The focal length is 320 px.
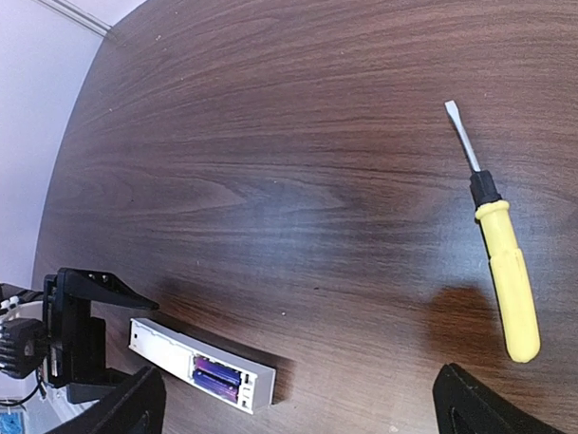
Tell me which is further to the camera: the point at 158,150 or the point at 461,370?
the point at 158,150

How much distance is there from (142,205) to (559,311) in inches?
14.45

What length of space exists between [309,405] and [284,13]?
0.335 meters

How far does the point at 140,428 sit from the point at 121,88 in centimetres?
52.1

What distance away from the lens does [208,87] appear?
309 mm

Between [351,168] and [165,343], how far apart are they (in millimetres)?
193

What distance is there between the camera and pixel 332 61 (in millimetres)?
231

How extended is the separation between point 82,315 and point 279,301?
0.177 m

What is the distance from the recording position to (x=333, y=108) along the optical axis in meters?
0.220

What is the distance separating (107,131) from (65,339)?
13.51 inches

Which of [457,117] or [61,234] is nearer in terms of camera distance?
[457,117]

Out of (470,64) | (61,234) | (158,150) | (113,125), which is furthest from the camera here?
(61,234)

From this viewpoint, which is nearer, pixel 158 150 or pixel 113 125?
pixel 158 150

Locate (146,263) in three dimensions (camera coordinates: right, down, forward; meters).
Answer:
(-0.143, 0.047, 0.301)

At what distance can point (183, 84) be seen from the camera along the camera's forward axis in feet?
1.111

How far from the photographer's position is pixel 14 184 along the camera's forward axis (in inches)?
21.43

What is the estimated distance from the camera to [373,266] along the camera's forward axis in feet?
0.598

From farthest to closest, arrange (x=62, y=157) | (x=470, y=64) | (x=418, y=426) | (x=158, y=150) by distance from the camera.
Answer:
(x=62, y=157), (x=158, y=150), (x=470, y=64), (x=418, y=426)

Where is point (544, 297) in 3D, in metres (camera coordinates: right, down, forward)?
(0.131, 0.042, 0.126)

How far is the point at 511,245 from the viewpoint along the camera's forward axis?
5.10 inches

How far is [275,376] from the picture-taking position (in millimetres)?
199

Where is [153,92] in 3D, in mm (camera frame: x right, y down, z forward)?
(-179, -163, 378)

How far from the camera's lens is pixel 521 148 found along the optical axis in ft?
0.481
